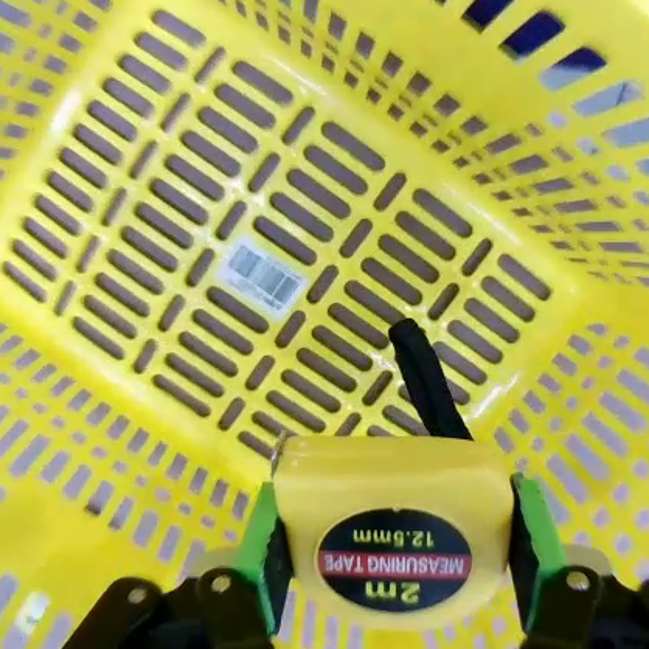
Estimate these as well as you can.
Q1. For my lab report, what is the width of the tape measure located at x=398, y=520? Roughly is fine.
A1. 5 centimetres

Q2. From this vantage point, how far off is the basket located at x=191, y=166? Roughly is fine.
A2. 25 centimetres

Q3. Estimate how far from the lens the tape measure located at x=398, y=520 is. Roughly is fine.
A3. 12 centimetres

